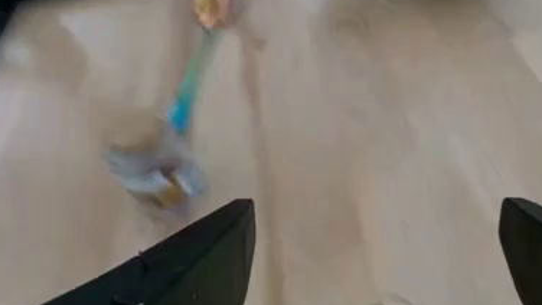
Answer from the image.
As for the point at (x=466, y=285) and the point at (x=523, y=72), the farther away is the point at (x=523, y=72).
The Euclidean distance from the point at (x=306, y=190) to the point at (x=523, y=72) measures 16.8 centimeters.
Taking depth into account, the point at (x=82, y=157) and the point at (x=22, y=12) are 24.1 centimeters apart.
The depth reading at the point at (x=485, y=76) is 29.8 centimeters.
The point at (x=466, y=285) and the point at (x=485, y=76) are 15.1 centimeters apart.
